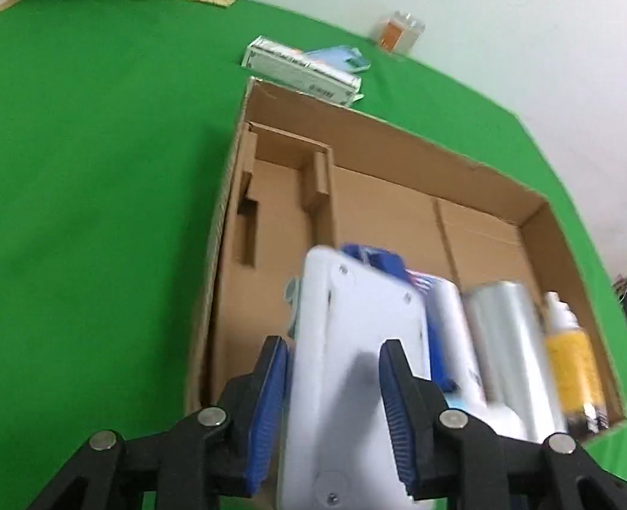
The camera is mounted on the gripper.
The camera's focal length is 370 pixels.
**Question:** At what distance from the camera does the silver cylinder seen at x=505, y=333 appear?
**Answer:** 10.2 in.

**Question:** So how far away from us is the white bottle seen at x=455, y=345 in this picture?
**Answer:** 9.6 in.

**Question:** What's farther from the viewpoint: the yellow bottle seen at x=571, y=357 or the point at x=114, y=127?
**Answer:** The point at x=114, y=127.

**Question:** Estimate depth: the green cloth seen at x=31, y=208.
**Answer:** 9.6 in.

